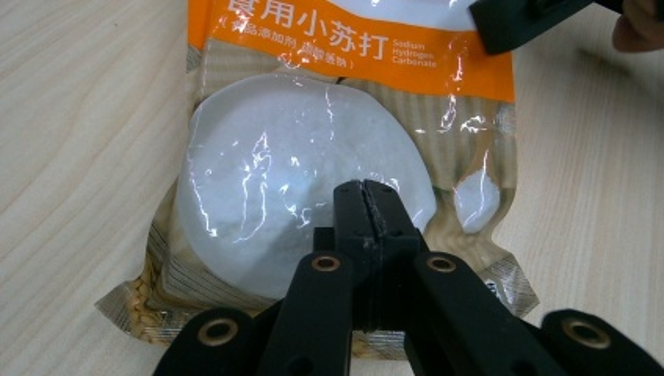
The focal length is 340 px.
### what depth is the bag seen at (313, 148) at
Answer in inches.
4.9

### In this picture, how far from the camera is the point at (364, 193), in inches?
3.8

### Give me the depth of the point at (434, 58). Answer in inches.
6.1

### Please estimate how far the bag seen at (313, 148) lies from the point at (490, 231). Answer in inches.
3.2

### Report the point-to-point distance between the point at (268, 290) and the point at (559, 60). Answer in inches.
8.7

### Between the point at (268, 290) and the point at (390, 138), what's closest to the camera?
point at (268, 290)

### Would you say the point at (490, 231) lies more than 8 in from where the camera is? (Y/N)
N

